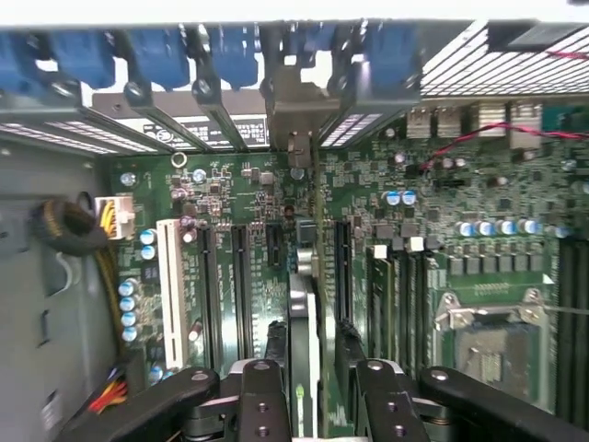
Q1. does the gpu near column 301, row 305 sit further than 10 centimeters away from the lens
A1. yes

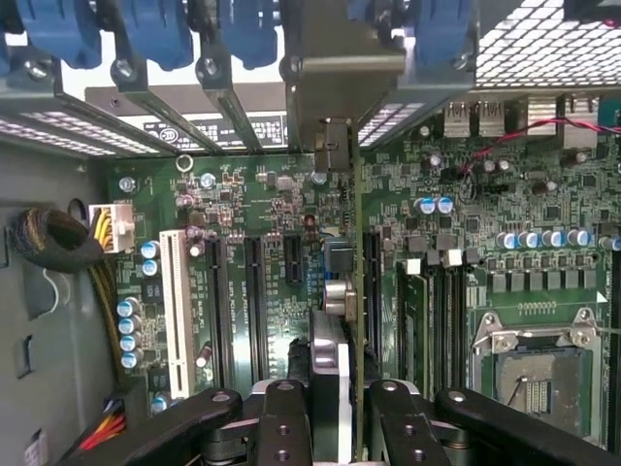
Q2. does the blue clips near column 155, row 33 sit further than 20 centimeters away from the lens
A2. no

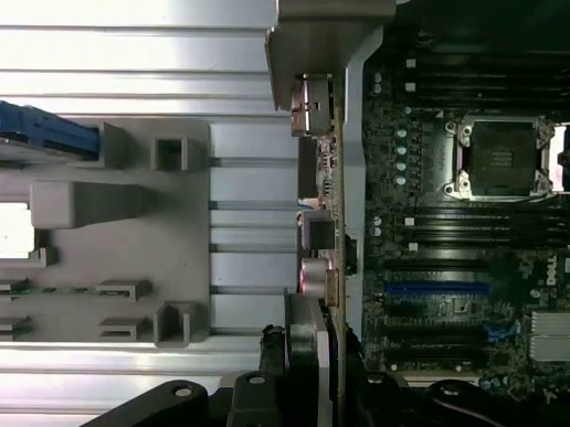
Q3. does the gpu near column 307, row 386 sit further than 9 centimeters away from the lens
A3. yes

